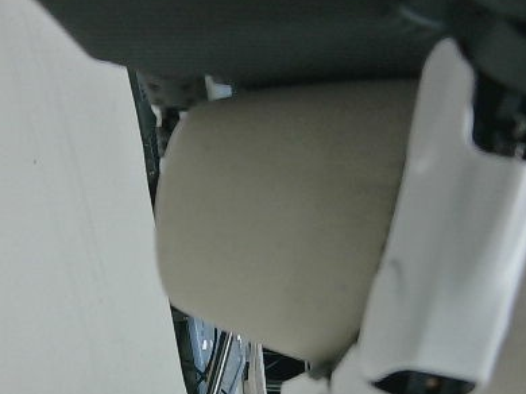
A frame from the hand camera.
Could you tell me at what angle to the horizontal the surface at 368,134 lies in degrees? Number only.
87
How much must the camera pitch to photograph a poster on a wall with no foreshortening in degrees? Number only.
11
